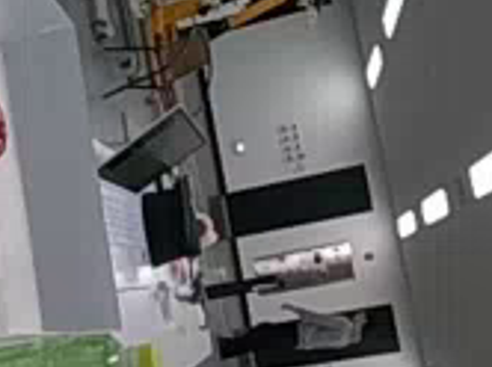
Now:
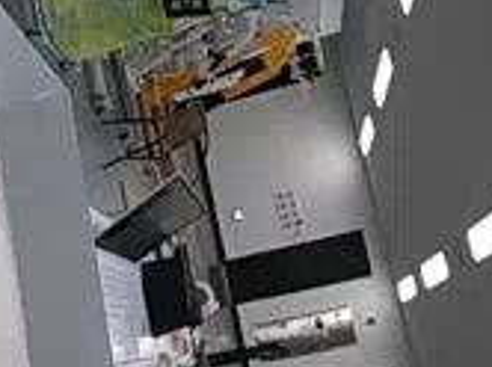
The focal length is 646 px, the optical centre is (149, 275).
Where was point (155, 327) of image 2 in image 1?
[155, 256]
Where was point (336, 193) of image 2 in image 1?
[340, 127]
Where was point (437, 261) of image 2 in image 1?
[437, 198]
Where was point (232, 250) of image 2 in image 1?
[233, 182]
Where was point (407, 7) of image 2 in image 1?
out of view
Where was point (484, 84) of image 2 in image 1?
out of view
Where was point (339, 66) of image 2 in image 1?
out of view
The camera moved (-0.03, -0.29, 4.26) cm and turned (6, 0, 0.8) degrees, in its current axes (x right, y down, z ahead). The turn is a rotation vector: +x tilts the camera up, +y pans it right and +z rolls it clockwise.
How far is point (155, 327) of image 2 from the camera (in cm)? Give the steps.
Match in image 1: (155, 256)
Lens distortion: small
Without the rotation = (155, 256) rotated by (-6, 0, -0.8) degrees = (155, 324)
Shift in y = 324 − 327 = -3 px, too small to triangulate
Depth ≈ 165.7 cm
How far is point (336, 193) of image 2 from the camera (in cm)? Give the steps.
Match in image 1: (340, 127)
Lens distortion: small
Without the rotation = (340, 127) rotated by (-6, 0, -0.8) degrees = (335, 194)
Shift in x = 335 − 336 = -1 px, too small to triangulate
Depth ≈ 833.3 cm
